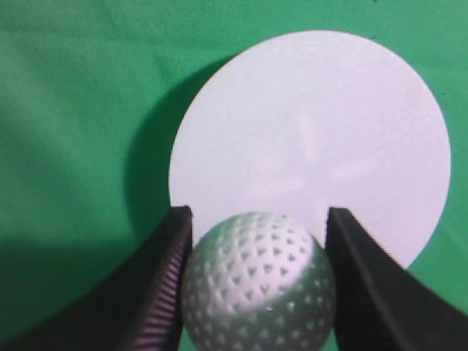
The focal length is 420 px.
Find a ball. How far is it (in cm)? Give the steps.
Location: (259, 283)
Edges: (183, 281), (334, 281)
Size in pixels = 334 − 183 = 151 px
Physical size ≈ 3.5 cm
Depth = focal length × physical size ÷ size in pixels = 420 × 3.5 ÷ 151 = 9.7 cm
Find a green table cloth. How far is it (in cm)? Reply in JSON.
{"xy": [66, 67], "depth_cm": 18.0}
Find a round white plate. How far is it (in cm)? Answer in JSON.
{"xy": [323, 128], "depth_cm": 17.7}
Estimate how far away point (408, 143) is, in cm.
18.0
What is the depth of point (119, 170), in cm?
18.4
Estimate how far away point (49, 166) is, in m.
0.183
